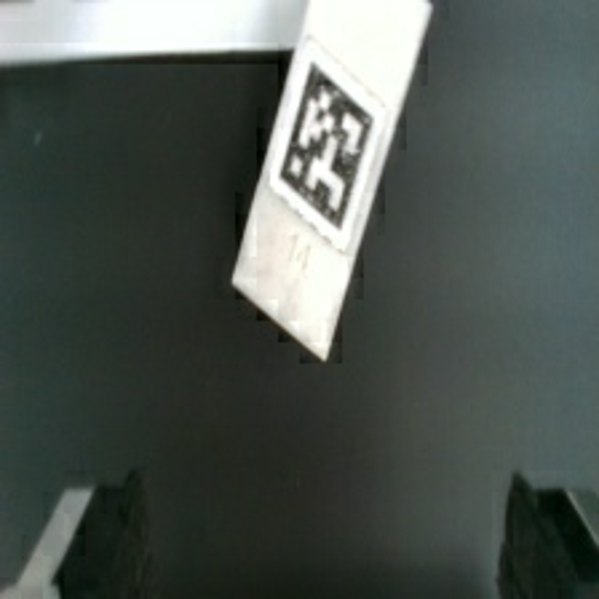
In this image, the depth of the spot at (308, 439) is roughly 6.1 in.
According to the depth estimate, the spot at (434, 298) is 5.9 in from the camera.
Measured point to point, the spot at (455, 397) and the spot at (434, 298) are 0.9 in apart.
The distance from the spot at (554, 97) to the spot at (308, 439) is 4.3 in.
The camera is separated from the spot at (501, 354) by 6.0 in.
